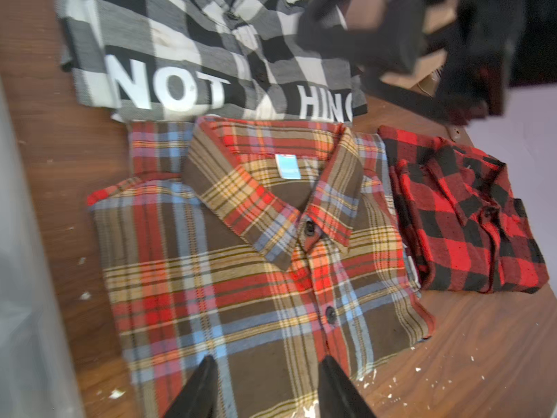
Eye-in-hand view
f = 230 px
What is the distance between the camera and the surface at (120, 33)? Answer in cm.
18.1 cm.

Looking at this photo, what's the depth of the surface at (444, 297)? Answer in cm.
31.5 cm.

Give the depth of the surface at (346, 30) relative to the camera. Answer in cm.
12.2 cm.

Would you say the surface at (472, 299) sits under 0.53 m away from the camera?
Yes.

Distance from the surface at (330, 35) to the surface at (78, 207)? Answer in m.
0.197 m.

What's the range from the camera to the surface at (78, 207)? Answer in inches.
6.5 in.

